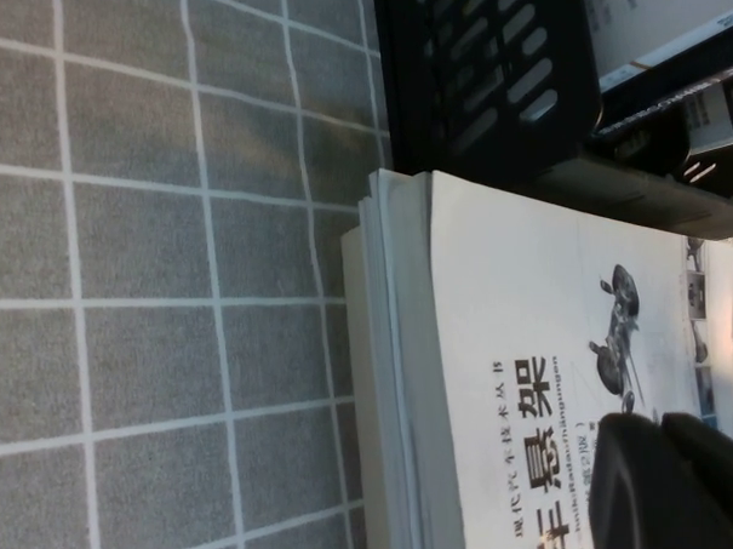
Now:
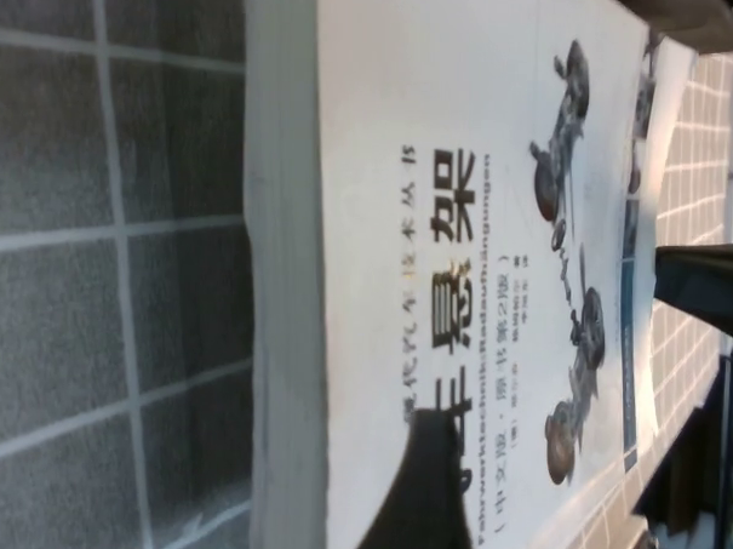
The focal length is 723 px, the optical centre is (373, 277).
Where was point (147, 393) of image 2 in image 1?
[251, 531]
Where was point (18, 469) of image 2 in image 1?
out of view
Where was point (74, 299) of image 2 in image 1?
[202, 463]
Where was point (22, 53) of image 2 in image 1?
[173, 313]
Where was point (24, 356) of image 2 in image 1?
[170, 501]
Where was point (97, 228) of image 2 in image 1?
[217, 415]
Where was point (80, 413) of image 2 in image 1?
[205, 543]
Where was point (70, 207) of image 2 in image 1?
[201, 403]
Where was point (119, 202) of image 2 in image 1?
[231, 398]
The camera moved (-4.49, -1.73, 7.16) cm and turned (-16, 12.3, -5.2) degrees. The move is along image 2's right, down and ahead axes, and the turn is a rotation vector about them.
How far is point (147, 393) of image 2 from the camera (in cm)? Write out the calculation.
In image 1: (251, 531)
Lens distortion: small
With the camera's turn undone = (251, 531) rotated by (16, -12.3, 5.2) degrees = (80, 309)
Parallax in y = 309 - 393 = -84 px
Pixels from centre = 309 - 277 = 32 px
Depth = (focal length · move down - pixels from centre · move ahead) / parallax = (723 · (-1.73) - 32 · 7.16) / (-84) = (-1250.79 - 229.12) / (-84) = -1479.91 / (-84) = 17.6 cm
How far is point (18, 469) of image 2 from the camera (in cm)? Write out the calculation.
In image 1: out of view, so can't triangulate
Depth by eye ≈ 14.5 cm
